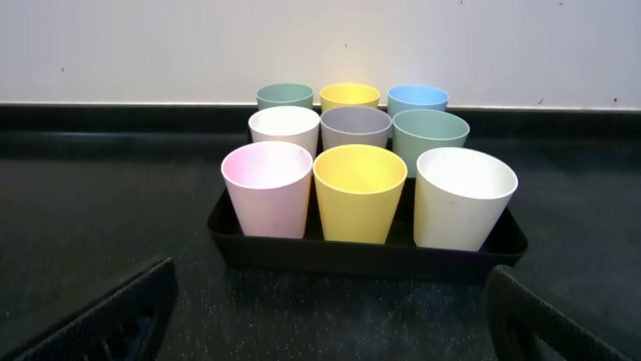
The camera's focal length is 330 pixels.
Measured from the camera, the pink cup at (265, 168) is 0.307 m away.
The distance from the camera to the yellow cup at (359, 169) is 0.311 m.
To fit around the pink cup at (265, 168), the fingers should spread 0.067 m.
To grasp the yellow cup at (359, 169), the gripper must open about 0.066 m.
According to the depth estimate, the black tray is 0.273 m from the camera.
